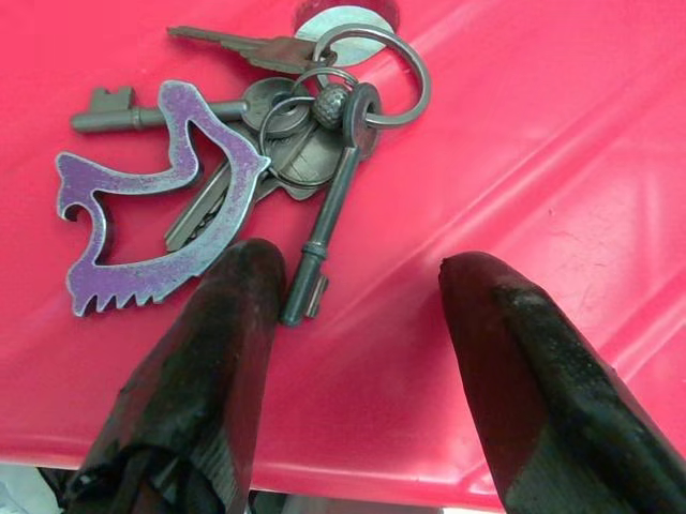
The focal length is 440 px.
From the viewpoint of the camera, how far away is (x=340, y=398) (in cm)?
10.3

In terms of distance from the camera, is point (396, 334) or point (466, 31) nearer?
point (396, 334)

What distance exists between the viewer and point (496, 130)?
0.121 meters

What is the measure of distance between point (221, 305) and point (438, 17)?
11.2cm

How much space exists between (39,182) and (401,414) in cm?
11.3

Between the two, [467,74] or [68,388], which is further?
[467,74]

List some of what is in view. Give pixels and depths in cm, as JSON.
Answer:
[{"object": "keys", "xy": [271, 142], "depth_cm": 11.4}]

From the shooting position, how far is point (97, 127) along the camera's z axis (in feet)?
0.380

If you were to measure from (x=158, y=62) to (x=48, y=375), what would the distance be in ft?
0.298

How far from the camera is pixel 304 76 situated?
113 millimetres

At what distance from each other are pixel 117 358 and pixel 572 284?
0.390ft

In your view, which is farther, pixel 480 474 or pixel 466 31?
pixel 466 31

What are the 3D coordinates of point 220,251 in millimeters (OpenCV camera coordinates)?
(-29, 0, 105)

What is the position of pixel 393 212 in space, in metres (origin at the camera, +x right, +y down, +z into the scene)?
(0.015, -0.010, 0.115)

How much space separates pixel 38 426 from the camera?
0.103m

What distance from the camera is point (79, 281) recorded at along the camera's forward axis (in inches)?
4.16

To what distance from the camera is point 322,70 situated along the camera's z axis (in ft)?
0.372

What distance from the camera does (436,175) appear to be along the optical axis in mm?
118
